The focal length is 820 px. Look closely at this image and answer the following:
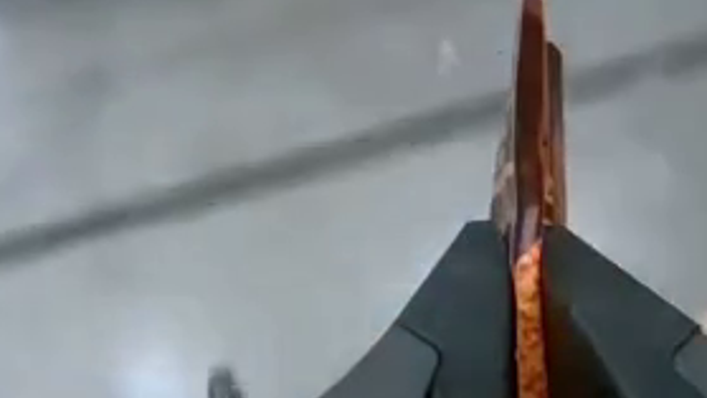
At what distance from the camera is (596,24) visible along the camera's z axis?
202.1 cm

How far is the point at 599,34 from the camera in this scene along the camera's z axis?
1.980 metres

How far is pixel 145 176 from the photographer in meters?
1.860

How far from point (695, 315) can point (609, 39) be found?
85.5 cm

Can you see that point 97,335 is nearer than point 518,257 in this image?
No

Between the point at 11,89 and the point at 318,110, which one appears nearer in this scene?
the point at 318,110

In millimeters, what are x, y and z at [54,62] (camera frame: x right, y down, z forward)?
(-814, -379, 2289)

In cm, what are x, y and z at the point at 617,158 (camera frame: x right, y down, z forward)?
(54.1, -8.3, 164.6)

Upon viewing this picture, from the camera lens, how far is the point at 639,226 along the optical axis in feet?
4.933

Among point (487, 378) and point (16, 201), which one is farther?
point (16, 201)

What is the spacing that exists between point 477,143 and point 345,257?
1.337 feet

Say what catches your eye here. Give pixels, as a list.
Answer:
- crinkly orange foil packet (525,89)

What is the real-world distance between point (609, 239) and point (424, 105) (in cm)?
57.8

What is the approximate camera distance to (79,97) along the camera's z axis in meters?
2.140

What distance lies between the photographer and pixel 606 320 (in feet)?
0.249

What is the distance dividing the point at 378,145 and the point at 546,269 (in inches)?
68.07

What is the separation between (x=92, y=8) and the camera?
8.151 feet

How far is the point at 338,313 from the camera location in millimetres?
1491
